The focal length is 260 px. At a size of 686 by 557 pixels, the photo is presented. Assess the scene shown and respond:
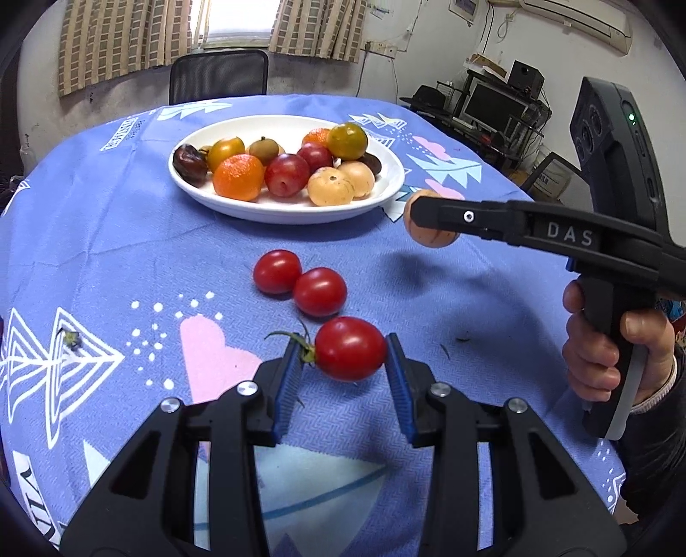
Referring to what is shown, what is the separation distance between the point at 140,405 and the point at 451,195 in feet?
1.280

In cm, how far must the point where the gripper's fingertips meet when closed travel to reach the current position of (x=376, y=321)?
4.7

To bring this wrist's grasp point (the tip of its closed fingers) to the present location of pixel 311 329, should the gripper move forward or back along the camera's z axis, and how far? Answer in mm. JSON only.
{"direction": "forward", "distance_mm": 28}

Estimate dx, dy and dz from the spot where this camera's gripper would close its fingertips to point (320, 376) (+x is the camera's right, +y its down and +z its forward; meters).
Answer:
(-0.012, 0.024, 0.008)

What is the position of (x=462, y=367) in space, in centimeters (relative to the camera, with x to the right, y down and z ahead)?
(8.1, 6.5, 15.7)

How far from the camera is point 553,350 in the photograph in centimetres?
17.8

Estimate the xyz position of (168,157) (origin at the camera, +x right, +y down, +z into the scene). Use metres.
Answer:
(-0.226, -0.147, 0.262)

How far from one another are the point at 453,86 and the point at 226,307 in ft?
6.542

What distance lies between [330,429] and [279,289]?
0.089 metres

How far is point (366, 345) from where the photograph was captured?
0.106 metres

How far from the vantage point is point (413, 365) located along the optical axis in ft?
0.308

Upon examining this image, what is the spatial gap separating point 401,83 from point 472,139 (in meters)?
0.619

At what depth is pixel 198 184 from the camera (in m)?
0.220

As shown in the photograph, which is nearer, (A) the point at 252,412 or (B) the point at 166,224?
(A) the point at 252,412

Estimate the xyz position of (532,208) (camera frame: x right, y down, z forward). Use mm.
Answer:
(73, -24, 80)

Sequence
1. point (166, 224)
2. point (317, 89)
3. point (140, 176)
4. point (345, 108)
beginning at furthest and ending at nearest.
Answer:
point (317, 89) → point (345, 108) → point (140, 176) → point (166, 224)

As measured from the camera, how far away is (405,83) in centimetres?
134.0

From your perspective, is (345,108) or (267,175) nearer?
(267,175)

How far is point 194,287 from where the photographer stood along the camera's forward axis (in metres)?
0.158

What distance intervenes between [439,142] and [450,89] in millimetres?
1369

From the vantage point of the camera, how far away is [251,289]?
0.168 metres

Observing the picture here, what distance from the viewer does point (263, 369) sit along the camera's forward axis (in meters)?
0.091

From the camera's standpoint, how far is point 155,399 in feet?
0.338

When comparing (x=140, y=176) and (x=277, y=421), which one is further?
(x=140, y=176)

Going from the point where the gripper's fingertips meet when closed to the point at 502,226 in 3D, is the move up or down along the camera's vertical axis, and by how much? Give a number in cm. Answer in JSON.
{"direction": "up", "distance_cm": 5.5}

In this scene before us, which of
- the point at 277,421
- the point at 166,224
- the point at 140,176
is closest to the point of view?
the point at 277,421

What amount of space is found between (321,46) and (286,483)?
4.564ft
